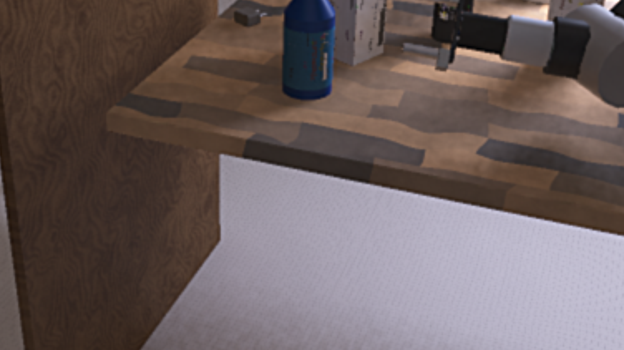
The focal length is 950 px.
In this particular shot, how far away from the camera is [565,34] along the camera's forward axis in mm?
1159

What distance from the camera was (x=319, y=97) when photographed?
4.228ft

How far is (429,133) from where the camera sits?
3.996 feet

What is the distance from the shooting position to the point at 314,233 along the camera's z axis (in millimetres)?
2290

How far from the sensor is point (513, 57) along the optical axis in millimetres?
1183

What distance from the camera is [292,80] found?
4.189 ft
